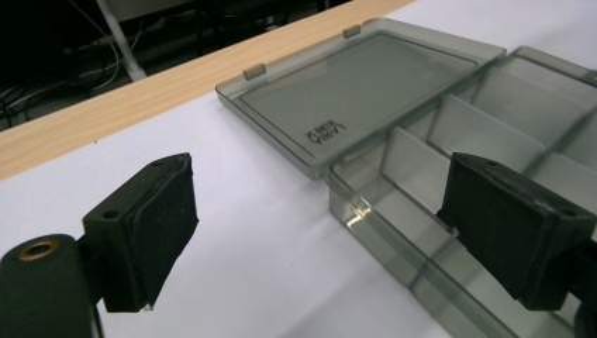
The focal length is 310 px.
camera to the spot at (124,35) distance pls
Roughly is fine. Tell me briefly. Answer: Depth: 1.45 m.
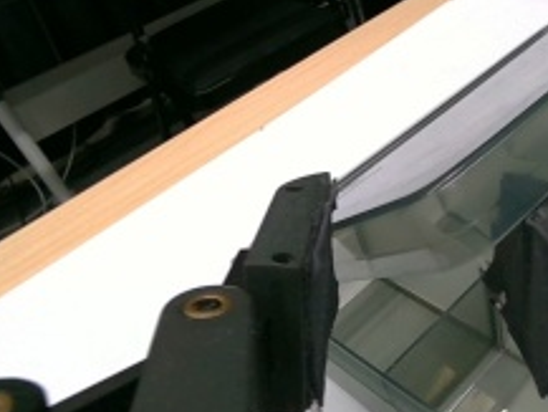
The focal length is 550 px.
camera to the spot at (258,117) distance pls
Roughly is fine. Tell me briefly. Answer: Depth: 0.43 m.
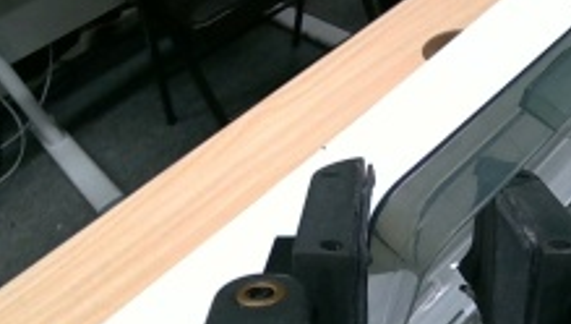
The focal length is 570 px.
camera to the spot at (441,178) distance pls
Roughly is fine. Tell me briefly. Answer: Depth: 0.09 m.
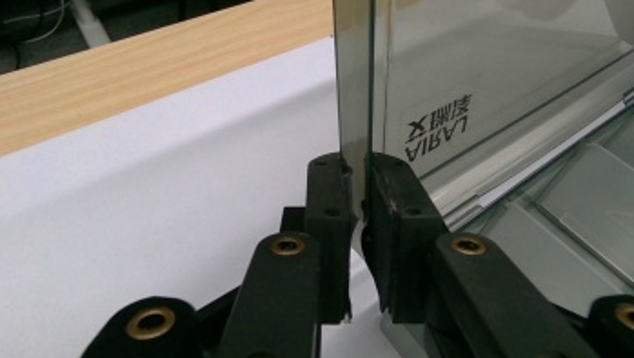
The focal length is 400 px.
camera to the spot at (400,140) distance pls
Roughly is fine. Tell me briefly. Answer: Depth: 0.12 m.
